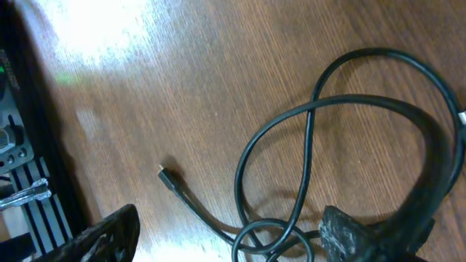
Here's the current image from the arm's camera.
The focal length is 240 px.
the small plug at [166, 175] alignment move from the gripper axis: left by 6.2 centimeters; down by 6.1 centimeters
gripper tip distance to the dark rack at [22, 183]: 28.8 centimeters
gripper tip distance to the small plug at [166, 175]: 14.5 centimeters
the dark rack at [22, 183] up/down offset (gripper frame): down by 9.1 centimeters
